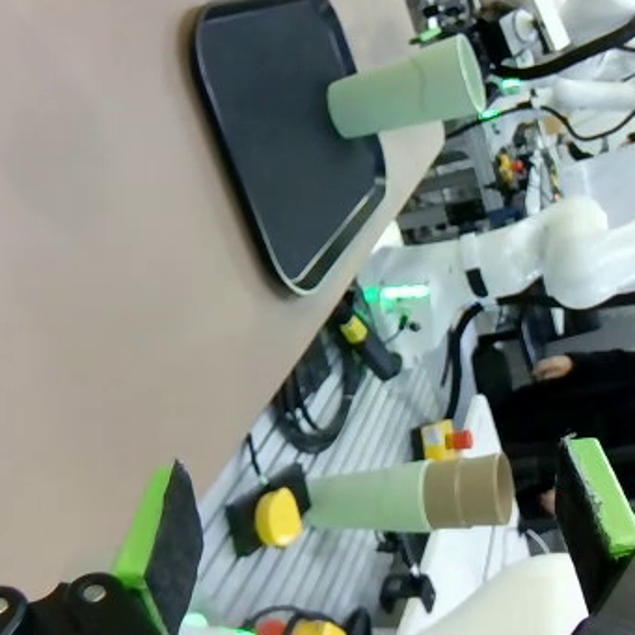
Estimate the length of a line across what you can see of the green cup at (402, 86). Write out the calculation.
Physical size ≈ 6.7 cm
Edges: (397, 64), (413, 125)
Size in pixels = √((413 − 397)² + (125 − 64)²) = 63 px
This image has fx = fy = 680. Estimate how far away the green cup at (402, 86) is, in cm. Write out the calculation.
Depth = focal length × physical size / size in pixels = 680 × 6.7 / 63 = 72.3 cm
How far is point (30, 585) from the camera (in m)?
0.282
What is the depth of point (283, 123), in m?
0.636
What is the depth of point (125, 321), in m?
0.395
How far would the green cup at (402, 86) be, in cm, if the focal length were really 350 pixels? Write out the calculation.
Depth = focal length × physical size / size in pixels = 350 × 6.7 / 63 = 37.2 cm
